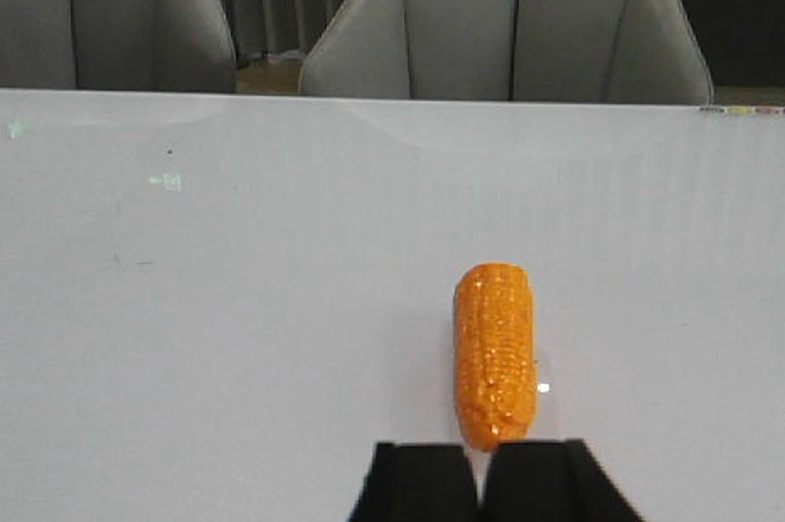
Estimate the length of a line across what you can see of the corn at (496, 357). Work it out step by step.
Physical size: about 4.0 cm
Edges: (455, 357), (536, 357)
Size in pixels = 536 - 455 = 81 px
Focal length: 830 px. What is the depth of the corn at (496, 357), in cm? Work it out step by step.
Distance from the camera = focal length * physical size / size in pixels = 830 * 4.0 / 81 = 41.0 cm
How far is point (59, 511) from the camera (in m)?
0.355
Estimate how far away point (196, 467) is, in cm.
38.0
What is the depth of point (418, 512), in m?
0.096
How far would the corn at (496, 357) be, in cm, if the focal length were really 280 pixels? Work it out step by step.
Distance from the camera = focal length * physical size / size in pixels = 280 * 4.0 / 81 = 13.8 cm
